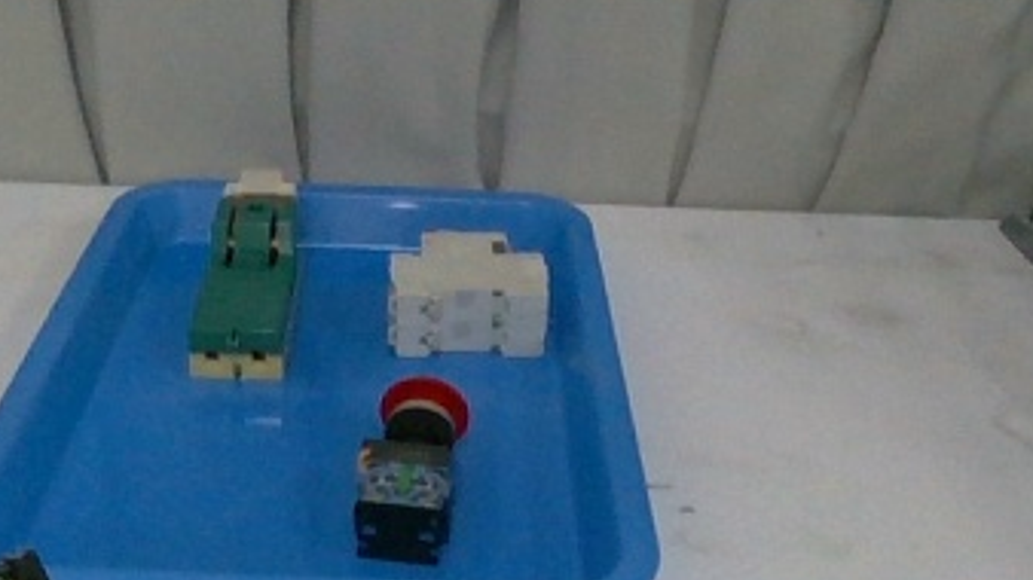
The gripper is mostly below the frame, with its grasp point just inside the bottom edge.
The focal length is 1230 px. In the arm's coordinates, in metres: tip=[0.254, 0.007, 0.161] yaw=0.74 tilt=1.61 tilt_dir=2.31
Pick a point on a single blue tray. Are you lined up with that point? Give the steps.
Single blue tray: pixel (111, 480)
Spot straight below the gripper: below the image
Gap right in the image ≈ -0.127 m
Gap up in the image ≈ 0.338 m
Image right, in the arm's axes = (cos(yaw), sin(yaw)) = (cos(0.74), sin(0.74)) = (0.738, 0.674)
Image up, in the arm's axes = (-sin(yaw), cos(yaw)) = (-0.674, 0.738)
Move = gap right × image right + gap up × image up = -0.127 × (0.738, 0.674) + 0.338 × (-0.674, 0.738) = (-0.322, 0.164) m
Target = tip + move = (0.254, 0.007) + (-0.322, 0.164) = (-0.068, 0.171) m
Length of the move = √((-0.322)² + 0.164²) = 0.361 m
Lined up (within 0.02 m)? 0.361 ≥ 0.02, so no
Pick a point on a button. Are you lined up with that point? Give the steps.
Button: pixel (411, 474)
Spot straight below the gripper: below the image
Gap right in the image ≈ -0.004 m
Gap up in the image ≈ 0.307 m
Image right, in the arm's axes = (cos(yaw), sin(yaw)) = (cos(0.74), sin(0.74)) = (0.738, 0.674)
Image up, in the arm's axes = (-sin(yaw), cos(yaw)) = (-0.674, 0.738)
Move = gap right × image right + gap up × image up = -0.004 × (0.738, 0.674) + 0.307 × (-0.674, 0.738) = (-0.210, 0.224) m
Target = tip + move = (0.254, 0.007) + (-0.210, 0.224) = (0.044, 0.231) m
Length of the move = √((-0.210)² + 0.224²) = 0.307 m
Lined up (within 0.02 m)? 0.307 ≥ 0.02, so no
